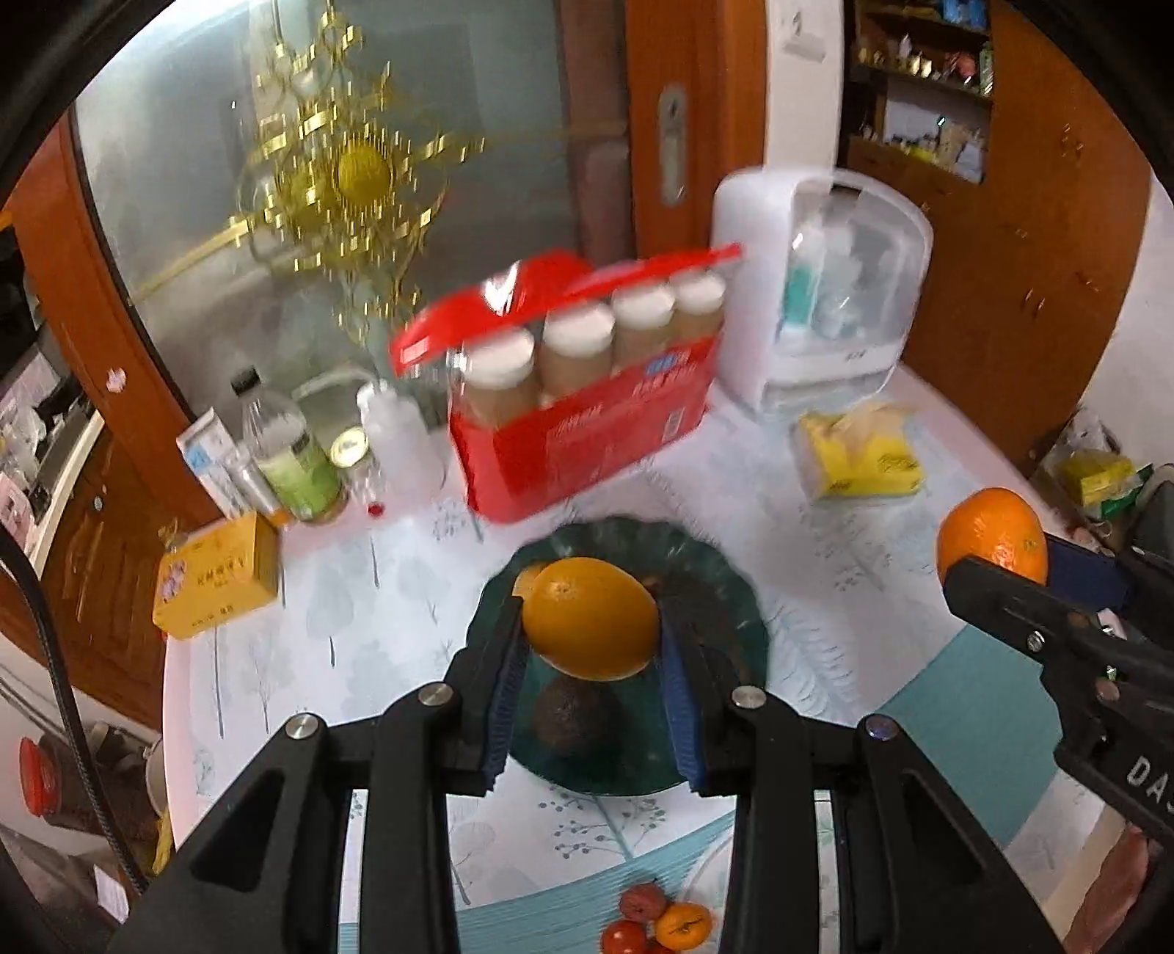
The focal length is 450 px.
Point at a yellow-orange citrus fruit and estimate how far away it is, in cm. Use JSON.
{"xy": [591, 617], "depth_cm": 9.8}
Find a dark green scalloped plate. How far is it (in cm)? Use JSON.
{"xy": [727, 595], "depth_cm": 36.0}
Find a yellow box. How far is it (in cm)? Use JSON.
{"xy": [217, 584], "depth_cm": 35.4}
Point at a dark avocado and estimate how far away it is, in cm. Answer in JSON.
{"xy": [569, 712], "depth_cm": 27.1}
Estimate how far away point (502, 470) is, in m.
0.368
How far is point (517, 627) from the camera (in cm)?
10.0
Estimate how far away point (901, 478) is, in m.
0.389
